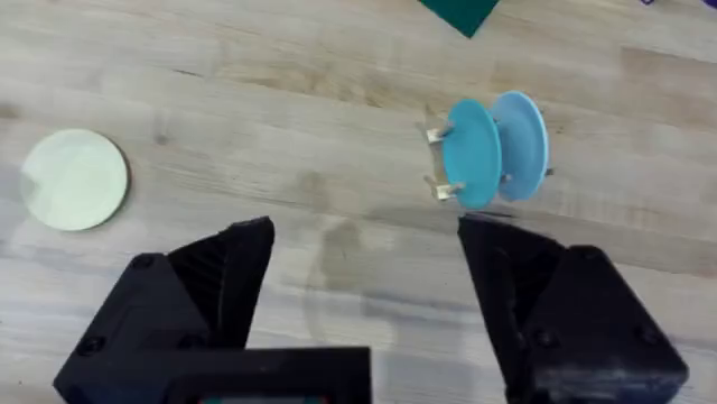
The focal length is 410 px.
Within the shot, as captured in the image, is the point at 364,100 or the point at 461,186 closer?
the point at 461,186

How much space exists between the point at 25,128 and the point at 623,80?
72.1 centimetres

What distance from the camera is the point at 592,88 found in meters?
0.51

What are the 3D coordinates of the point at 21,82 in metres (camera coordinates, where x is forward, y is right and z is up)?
(0.473, -0.395, 0.132)

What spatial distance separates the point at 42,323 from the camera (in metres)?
0.46

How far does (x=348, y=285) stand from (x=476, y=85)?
287mm

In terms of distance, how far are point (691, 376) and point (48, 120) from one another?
82.0 cm

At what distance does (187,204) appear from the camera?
1.554ft

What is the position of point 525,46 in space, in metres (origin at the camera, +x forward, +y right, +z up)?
(0.512, 0.203, 0.187)

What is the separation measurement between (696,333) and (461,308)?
294mm

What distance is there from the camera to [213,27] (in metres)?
0.49

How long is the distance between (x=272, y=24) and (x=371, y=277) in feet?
1.07

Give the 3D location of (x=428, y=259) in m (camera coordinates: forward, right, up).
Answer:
(0.486, 0.077, -0.075)

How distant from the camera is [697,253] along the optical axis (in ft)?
1.66

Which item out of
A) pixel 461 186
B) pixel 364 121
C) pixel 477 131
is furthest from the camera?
pixel 364 121

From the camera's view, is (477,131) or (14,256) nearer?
(477,131)

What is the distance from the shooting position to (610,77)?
516mm

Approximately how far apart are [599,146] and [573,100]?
0.07m

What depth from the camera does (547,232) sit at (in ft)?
1.63

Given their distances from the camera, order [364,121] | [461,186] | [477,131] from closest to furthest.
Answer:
1. [477,131]
2. [461,186]
3. [364,121]

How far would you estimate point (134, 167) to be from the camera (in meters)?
0.47

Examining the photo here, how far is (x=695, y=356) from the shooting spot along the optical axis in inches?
19.59
